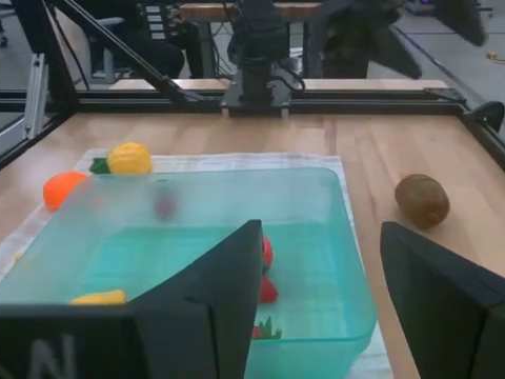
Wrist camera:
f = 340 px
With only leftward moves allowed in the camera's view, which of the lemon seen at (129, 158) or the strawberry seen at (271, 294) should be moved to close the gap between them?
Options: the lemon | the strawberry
the strawberry

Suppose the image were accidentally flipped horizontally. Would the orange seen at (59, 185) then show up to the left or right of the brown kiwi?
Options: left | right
right

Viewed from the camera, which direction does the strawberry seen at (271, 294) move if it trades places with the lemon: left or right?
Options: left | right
left

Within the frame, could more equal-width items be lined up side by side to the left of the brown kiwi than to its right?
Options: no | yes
yes

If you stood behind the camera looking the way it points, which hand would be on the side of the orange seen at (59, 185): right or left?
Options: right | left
left

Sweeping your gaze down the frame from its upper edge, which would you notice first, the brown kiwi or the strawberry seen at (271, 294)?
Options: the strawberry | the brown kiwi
the brown kiwi

